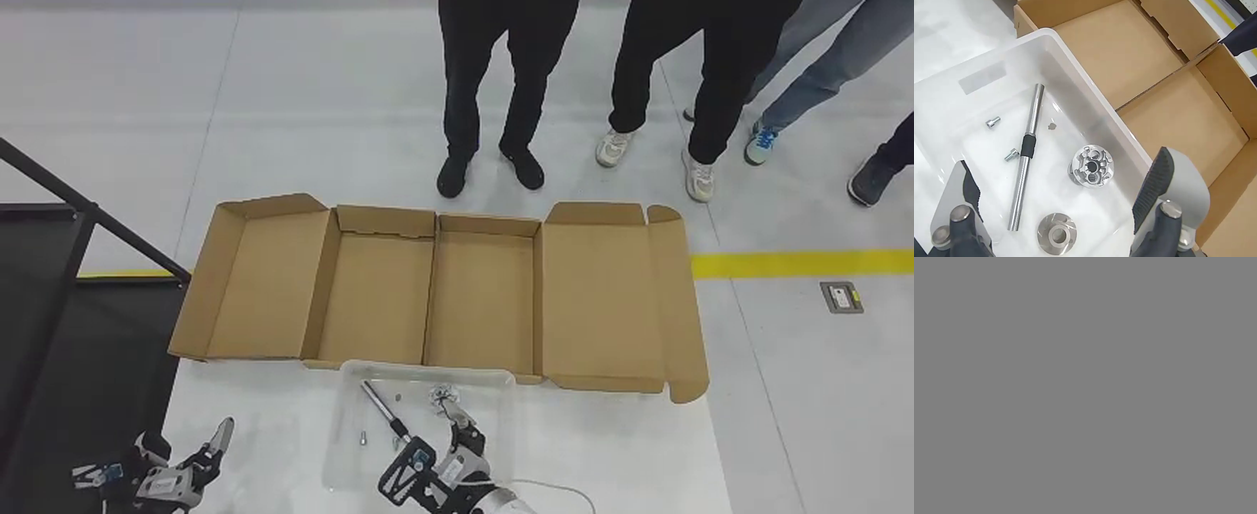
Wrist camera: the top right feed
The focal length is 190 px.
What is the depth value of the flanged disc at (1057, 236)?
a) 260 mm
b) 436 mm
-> a
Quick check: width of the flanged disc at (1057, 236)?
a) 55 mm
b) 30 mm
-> a
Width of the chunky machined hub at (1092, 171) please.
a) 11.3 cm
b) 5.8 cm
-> b
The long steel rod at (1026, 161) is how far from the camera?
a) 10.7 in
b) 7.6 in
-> a
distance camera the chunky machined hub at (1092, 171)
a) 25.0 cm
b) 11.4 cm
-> a
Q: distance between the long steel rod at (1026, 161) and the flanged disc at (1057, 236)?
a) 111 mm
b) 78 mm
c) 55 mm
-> a
